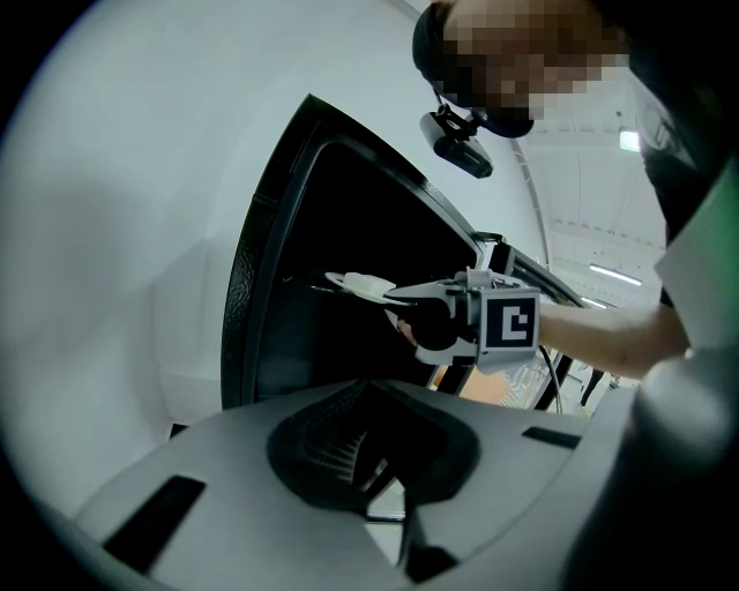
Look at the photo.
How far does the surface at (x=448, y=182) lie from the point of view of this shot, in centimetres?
About 89.9 cm
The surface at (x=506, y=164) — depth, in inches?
About 47.2 in
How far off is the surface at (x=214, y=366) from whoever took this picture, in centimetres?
About 50.4 cm
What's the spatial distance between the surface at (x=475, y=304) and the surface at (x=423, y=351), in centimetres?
About 6.9 cm
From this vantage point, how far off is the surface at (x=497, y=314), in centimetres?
About 12.8 cm
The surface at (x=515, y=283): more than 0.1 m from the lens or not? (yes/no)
Yes
